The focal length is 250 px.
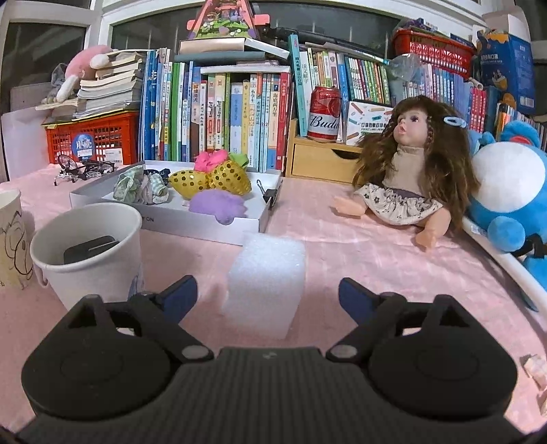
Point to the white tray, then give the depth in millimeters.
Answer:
[239,225], 268 millimeters

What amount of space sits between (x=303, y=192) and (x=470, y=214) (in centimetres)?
29.5

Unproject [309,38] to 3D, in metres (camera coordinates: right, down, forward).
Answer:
(0.089, -0.414, 0.474)

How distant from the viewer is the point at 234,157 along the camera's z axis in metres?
0.406

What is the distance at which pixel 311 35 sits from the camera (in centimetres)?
47.4

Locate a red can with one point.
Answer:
[325, 114]

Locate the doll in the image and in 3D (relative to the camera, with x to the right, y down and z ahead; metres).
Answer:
[407,174], at (0.213, -0.068, 0.354)

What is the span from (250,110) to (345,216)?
33.0 cm

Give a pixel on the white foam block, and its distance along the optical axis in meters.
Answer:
[267, 280], 0.151 meters

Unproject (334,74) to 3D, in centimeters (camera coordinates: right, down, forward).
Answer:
(14.5, -32.5, 50.0)

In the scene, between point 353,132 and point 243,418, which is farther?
point 353,132

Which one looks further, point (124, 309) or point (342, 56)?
point (342, 56)

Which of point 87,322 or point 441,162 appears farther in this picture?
point 441,162

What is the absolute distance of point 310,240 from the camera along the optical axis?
30.6 centimetres

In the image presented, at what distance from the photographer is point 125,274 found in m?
0.119

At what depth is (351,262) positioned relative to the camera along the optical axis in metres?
0.268

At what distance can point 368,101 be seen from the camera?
0.467 m

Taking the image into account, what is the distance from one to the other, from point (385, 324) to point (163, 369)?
0.063 metres

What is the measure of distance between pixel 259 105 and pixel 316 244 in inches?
14.51

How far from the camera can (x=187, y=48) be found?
1.576ft

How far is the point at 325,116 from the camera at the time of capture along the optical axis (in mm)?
473
